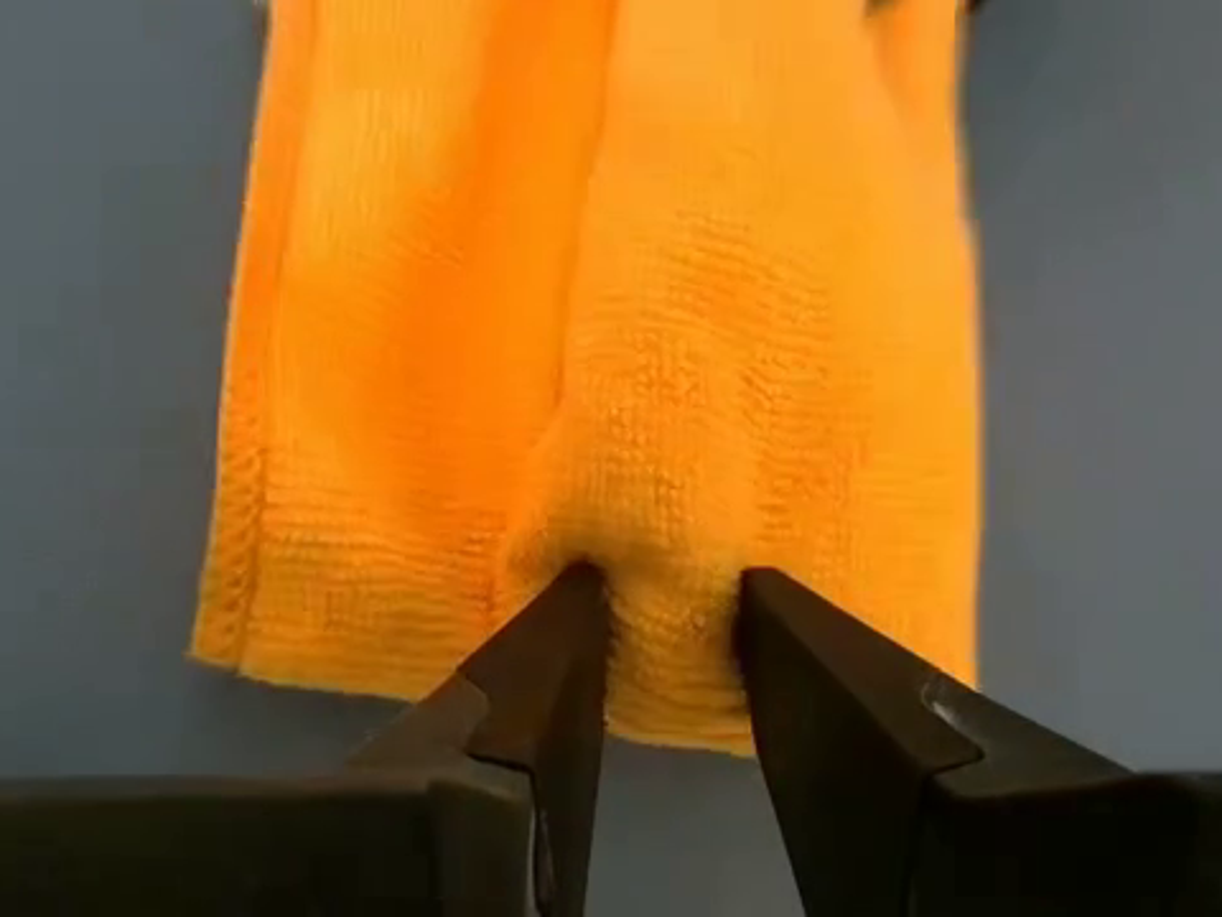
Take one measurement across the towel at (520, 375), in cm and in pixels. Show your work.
Actual size ≈ 10.6 cm
Edges: (225, 375), (976, 375)
Apparent size = 976 − 225 = 751 px
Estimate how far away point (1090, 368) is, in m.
0.202
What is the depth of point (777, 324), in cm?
10.7
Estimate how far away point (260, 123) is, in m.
0.114
